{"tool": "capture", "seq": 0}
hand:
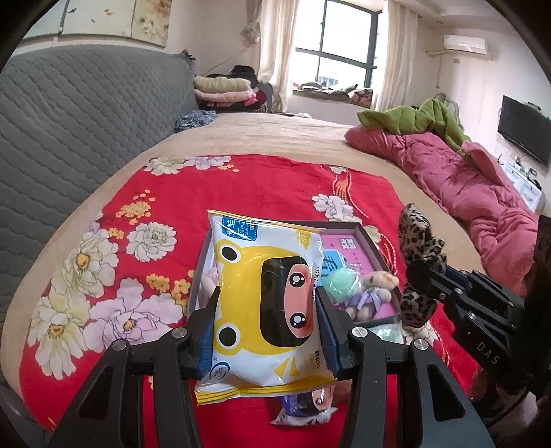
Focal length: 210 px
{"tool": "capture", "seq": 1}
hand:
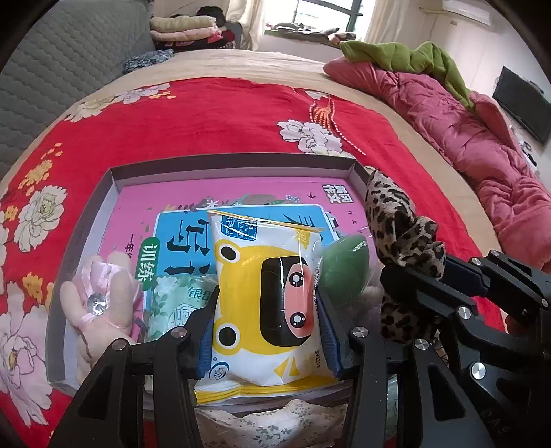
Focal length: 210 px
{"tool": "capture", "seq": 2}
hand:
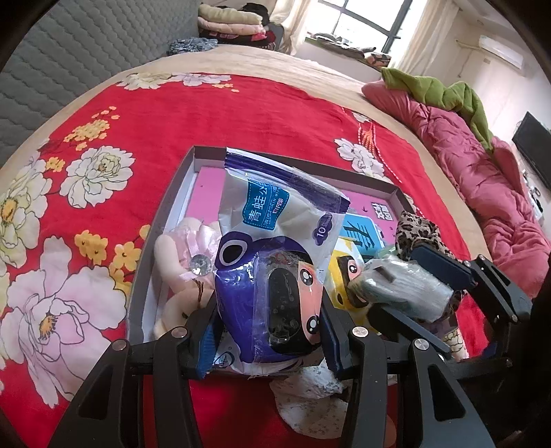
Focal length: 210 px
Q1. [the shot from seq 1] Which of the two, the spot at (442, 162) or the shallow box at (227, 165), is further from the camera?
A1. spot at (442, 162)

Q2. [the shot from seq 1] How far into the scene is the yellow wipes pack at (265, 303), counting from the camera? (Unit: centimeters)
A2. 10.5

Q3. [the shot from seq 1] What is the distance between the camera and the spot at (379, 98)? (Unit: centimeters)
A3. 68.0

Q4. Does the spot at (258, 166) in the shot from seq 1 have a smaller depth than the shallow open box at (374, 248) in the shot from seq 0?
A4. yes

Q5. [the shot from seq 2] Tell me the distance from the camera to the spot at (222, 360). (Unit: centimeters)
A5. 8.4

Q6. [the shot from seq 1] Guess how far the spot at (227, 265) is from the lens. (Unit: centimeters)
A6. 10.5

